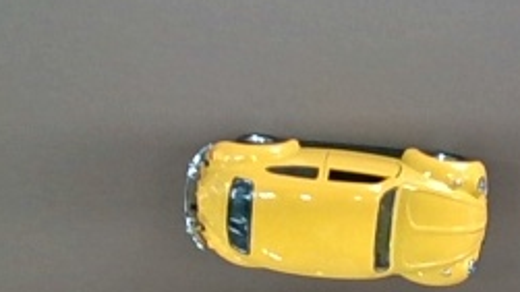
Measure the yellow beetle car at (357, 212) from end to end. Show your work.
Actual size: about 11.0 cm
Opposite edges: (184, 196), (486, 224)
Apparent size = sqrt((486 - 184)^2 + (224 - 196)^2) = 303 px
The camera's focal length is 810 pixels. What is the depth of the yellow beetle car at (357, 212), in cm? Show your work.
Depth = focal length * actual size / apparent size = 810 * 11.0 / 303 = 29.4 cm
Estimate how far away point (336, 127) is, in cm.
30.1
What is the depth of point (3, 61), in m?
0.298
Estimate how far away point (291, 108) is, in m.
0.300
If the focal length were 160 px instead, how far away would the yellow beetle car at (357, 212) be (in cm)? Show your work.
Depth = focal length * actual size / apparent size = 160 * 11.0 / 303 = 5.8 cm
